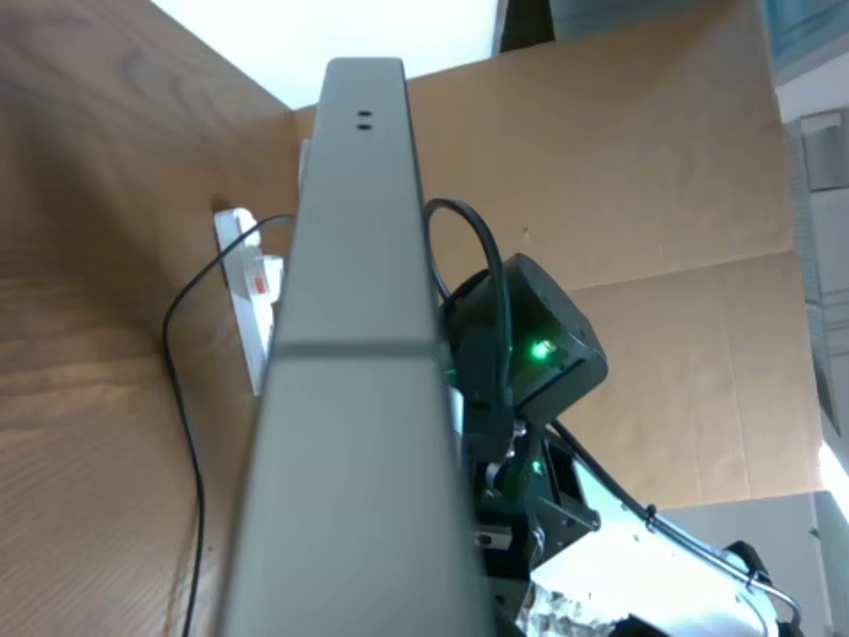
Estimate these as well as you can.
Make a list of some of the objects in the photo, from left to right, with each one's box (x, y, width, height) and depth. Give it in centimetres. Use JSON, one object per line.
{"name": "white power strip", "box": [214, 207, 69, 188], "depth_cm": 60.8}
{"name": "brown cardboard sheet", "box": [409, 0, 412, 506], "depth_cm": 92.8}

